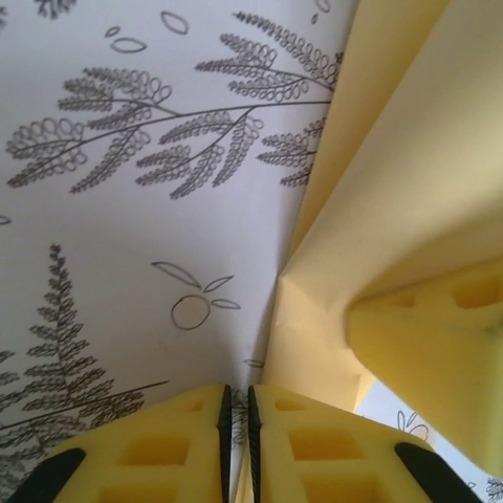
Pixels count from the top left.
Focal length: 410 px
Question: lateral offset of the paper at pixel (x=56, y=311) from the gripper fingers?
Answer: Around 1.4 in to the left.

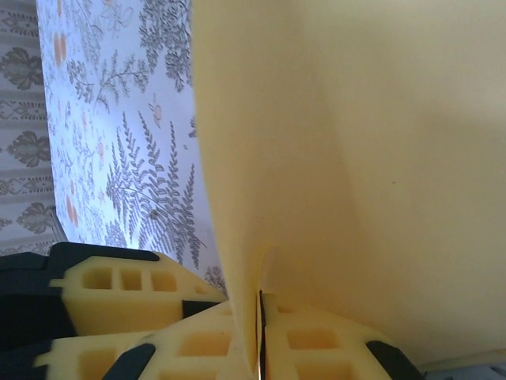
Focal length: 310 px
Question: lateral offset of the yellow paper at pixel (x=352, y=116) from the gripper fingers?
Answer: Around 0.8 in to the right.

